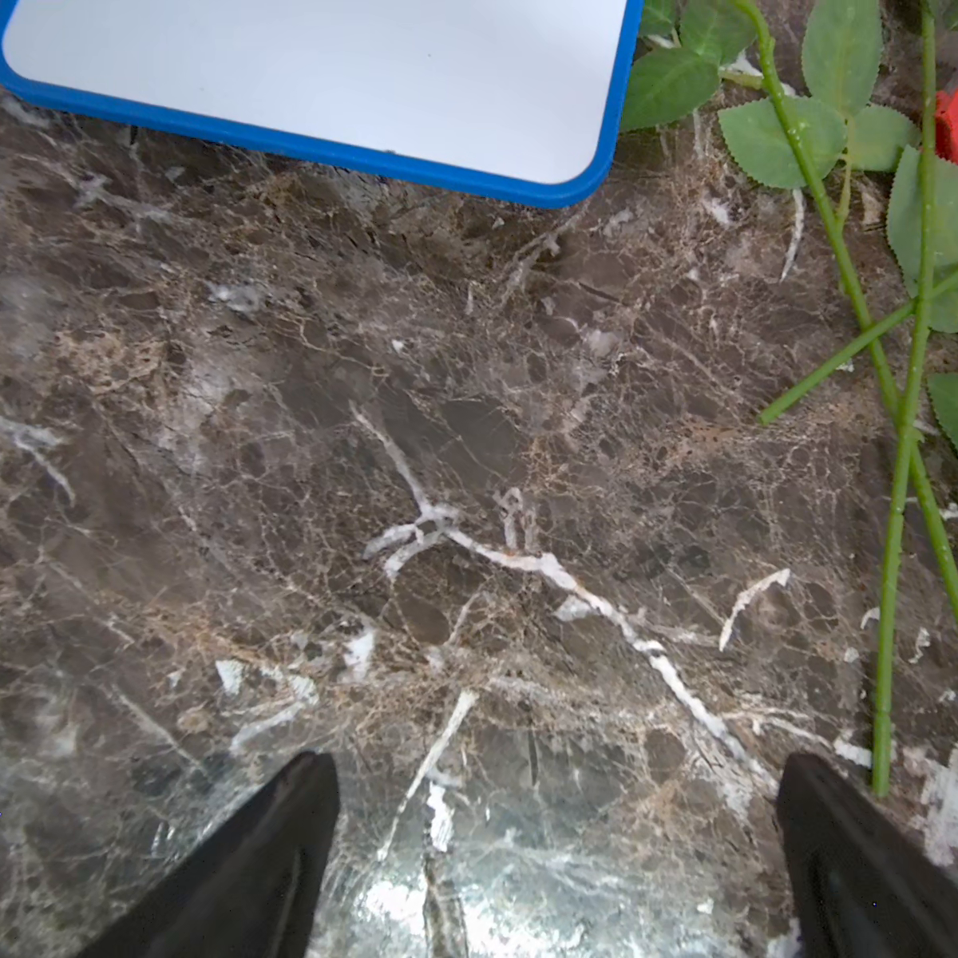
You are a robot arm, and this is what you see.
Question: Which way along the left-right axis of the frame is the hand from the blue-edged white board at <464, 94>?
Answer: Right.

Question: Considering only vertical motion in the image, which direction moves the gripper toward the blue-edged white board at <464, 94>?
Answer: Up.

